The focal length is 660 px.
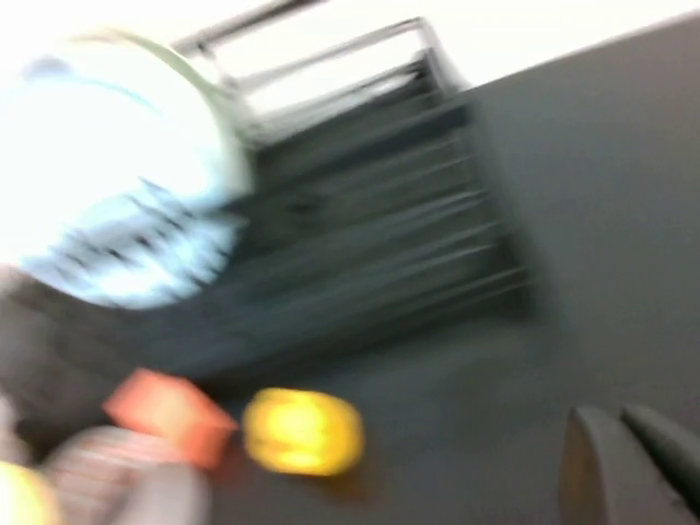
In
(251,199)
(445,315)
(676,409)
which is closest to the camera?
(676,409)

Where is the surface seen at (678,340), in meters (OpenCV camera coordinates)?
(0.176, 0.034, 0.355)

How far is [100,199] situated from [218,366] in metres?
0.168

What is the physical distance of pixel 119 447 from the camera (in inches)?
18.22

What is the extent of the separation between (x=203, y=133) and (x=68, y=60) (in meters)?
0.102

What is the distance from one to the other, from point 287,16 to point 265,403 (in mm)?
369

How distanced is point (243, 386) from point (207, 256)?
5.18 inches

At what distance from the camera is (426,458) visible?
1.202 ft

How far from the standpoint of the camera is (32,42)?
0.619 meters

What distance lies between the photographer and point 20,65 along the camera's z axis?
465 millimetres

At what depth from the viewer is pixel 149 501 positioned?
0.412 metres

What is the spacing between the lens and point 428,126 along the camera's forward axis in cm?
35.7

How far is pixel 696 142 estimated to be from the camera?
461 millimetres

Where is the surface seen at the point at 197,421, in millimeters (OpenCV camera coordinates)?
(-99, 95, 439)

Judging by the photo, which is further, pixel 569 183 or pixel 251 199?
pixel 569 183

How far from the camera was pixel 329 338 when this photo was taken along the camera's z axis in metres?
0.456

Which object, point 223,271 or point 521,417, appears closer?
point 521,417

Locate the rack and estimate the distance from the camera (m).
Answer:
(384,273), 0.466 m
